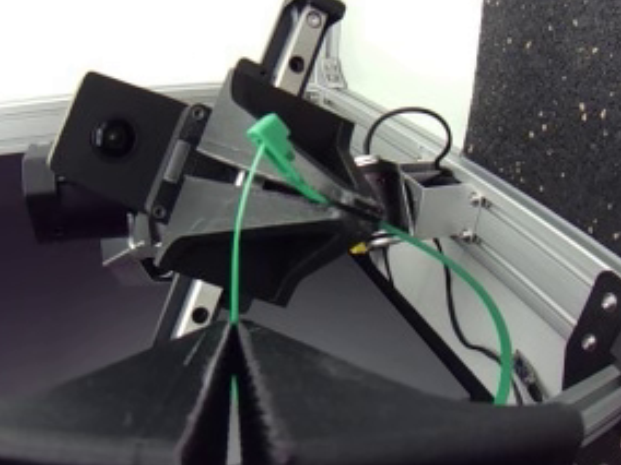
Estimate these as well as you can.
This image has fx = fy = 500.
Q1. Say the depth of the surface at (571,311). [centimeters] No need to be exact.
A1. 37 centimeters

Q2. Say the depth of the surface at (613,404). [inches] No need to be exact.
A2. 10 inches

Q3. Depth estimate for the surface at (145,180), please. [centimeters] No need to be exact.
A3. 18 centimeters

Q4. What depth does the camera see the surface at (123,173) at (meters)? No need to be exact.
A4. 0.18 meters

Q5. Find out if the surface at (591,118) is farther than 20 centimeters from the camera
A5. Yep

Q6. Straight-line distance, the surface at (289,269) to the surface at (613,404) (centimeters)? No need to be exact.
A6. 23 centimeters

